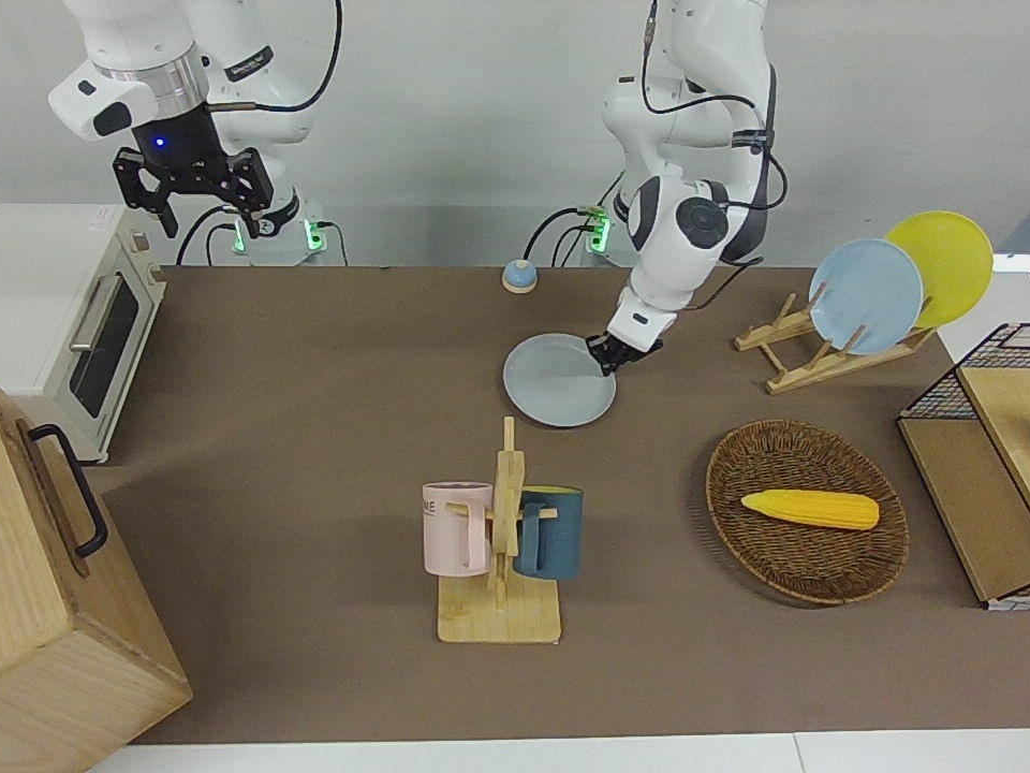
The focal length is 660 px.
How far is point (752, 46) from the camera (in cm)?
82.2
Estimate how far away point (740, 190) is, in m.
0.885
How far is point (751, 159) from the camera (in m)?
0.876
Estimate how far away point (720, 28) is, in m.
0.808
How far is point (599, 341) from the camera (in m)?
1.016
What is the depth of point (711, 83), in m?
0.859
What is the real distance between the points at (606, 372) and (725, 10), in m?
0.530
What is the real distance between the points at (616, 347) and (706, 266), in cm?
22.6
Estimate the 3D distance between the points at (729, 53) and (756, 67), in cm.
4.4
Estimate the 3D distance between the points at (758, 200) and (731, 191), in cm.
3.7
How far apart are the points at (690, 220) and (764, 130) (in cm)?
19.2
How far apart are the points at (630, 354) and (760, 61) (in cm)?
43.2
